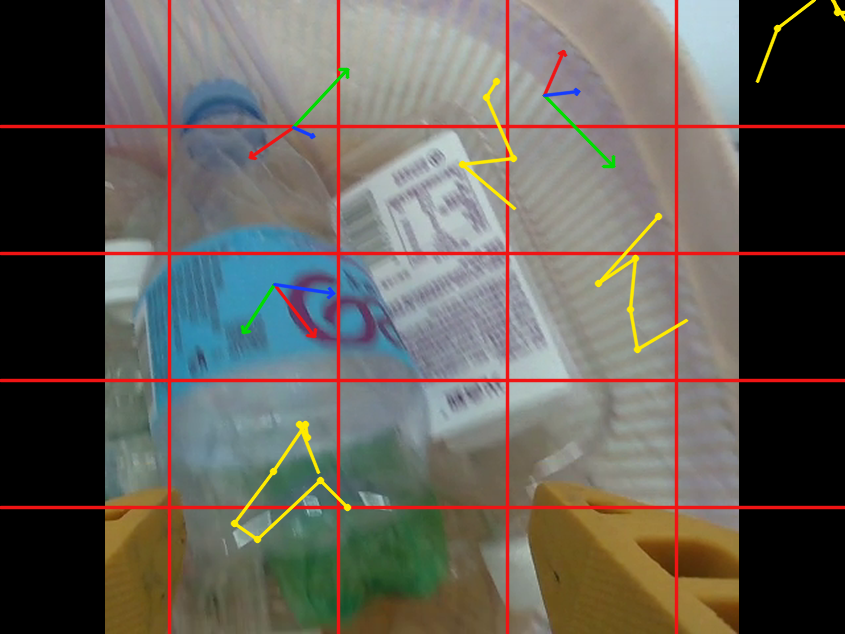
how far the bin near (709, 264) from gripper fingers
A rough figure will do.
11 cm

